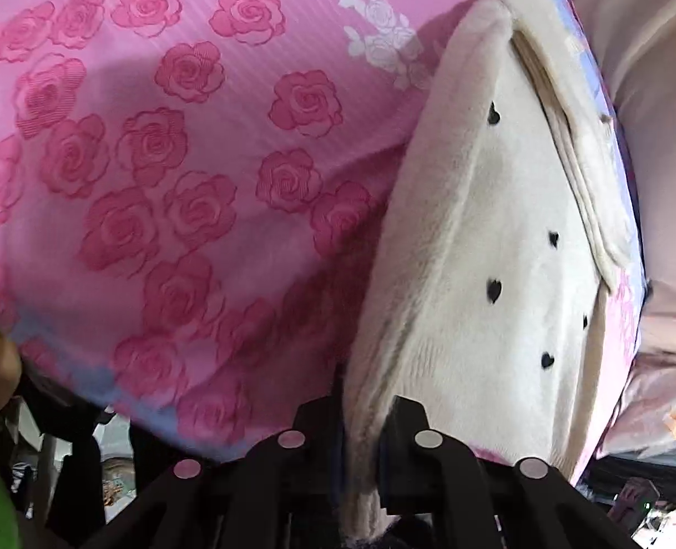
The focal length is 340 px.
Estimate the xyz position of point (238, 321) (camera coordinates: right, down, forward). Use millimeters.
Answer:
(-38, 17, 126)

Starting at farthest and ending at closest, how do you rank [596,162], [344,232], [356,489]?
[596,162] > [344,232] > [356,489]

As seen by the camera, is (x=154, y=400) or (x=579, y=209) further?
(x=579, y=209)

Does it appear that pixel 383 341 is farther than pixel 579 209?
No

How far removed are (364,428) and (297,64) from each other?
5.71 inches

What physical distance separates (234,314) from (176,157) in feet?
0.205

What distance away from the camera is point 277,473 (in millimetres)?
66

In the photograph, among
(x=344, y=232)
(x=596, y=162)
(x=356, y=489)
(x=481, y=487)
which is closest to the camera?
(x=481, y=487)

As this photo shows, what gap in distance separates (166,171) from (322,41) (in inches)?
3.75

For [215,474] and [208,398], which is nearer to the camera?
[215,474]

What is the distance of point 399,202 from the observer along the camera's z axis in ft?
0.390

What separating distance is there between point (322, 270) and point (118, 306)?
0.083 metres

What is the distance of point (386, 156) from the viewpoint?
158 mm

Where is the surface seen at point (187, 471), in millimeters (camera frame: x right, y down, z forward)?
(-36, 46, 65)

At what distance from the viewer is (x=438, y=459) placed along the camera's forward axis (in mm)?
68

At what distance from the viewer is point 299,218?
0.454 ft

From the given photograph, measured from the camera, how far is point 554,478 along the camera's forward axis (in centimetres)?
5.6

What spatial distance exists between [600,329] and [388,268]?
1.495ft

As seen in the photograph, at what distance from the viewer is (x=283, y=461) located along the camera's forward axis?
0.070 meters

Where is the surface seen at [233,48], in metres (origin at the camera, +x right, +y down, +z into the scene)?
(-0.045, -0.093, 0.114)

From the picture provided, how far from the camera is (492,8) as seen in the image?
16.5 centimetres

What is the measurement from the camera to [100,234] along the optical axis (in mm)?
95

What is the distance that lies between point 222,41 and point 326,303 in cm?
12.2
